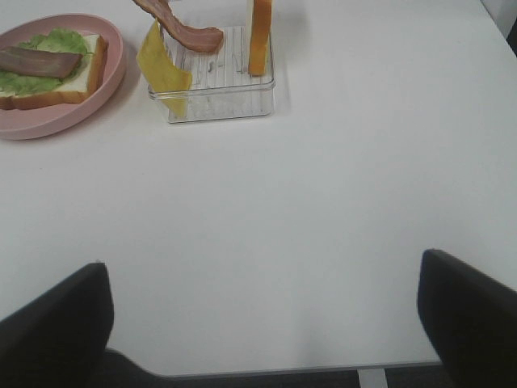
In a selfie-style mirrored version of this photo, is the pink plate at (x=33, y=123) on the right side?
Answer:
Yes.
Which half of the frame is the better place to drop a tool that must not touch the part of the pink plate at (x=33, y=123), right or left?
Answer:
Right.
